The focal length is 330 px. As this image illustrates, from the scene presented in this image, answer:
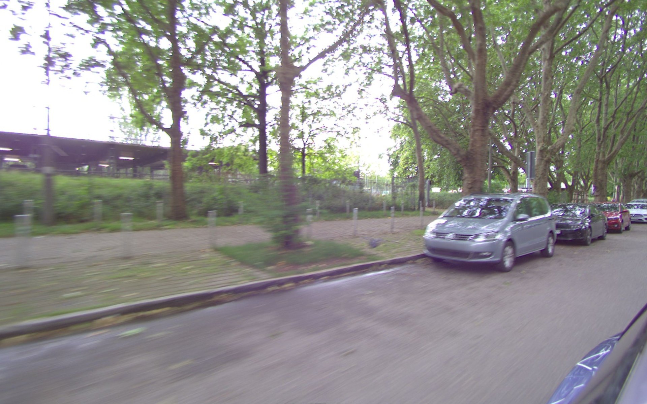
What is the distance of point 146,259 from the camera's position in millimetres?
6823

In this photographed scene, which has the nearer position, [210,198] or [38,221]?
[38,221]

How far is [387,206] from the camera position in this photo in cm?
2249

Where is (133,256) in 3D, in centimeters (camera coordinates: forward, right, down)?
(701, -389, 117)

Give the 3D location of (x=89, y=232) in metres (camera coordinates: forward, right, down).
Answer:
(9.88, -6.80, 0.96)

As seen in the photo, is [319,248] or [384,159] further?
[384,159]

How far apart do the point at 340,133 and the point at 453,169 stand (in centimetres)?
1232

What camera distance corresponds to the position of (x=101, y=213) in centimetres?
1225

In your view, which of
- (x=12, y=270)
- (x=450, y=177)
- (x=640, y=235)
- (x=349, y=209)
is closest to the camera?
(x=12, y=270)

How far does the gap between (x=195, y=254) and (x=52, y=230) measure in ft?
18.0

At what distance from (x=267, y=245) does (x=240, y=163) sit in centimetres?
2228

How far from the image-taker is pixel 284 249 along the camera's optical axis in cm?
753

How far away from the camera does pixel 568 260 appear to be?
27.0 feet

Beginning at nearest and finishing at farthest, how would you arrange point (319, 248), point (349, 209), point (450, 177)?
point (319, 248) < point (349, 209) < point (450, 177)

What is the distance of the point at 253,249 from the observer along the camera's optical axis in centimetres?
727

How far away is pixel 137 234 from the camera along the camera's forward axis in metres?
9.78

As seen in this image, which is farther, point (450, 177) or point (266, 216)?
point (450, 177)

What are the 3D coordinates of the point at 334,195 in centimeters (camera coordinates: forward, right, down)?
(2356, 108, -21)

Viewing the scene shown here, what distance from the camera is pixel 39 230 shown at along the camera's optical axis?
9.32 m

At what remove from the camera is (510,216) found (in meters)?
7.36

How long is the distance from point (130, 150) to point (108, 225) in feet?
87.4

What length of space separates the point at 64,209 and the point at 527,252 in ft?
47.3

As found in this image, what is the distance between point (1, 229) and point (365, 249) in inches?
385
